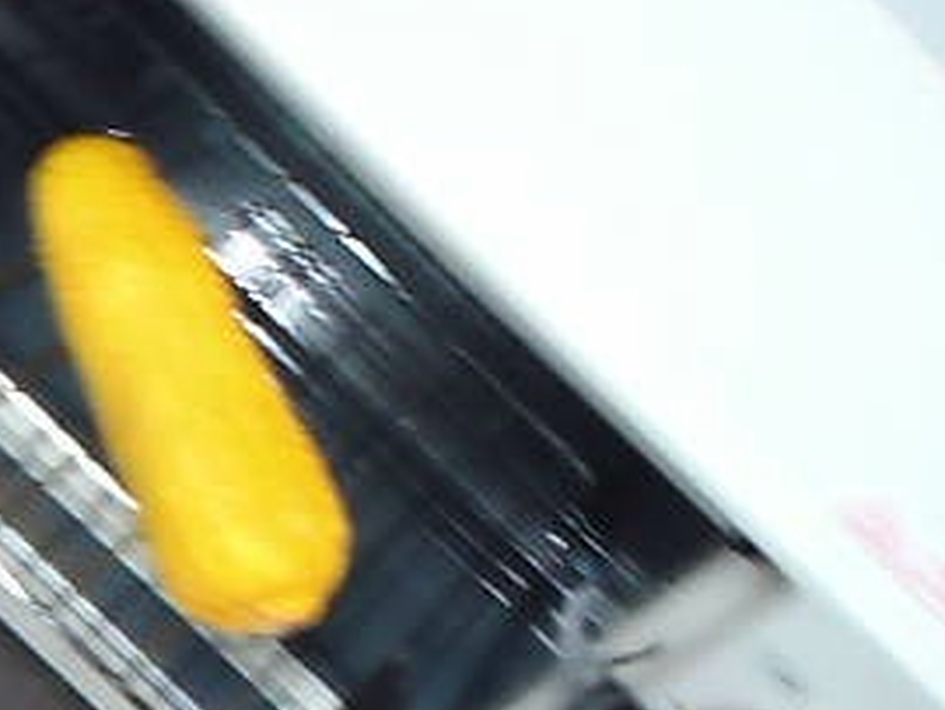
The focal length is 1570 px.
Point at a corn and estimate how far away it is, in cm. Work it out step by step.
Position in the image: (243, 508)
Opposite edges: (84, 139), (289, 630)
Size in the image = √((289 − 84)² + (630 − 139)²) = 532 px
Real size ≈ 12.7 cm
Depth = focal length × real size ÷ size in the image = 1570 × 12.7 ÷ 532 = 37.5 cm
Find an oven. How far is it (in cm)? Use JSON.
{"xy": [726, 386], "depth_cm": 31.9}
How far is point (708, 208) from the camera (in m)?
0.350
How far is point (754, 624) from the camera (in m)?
0.316
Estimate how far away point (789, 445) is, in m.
0.320
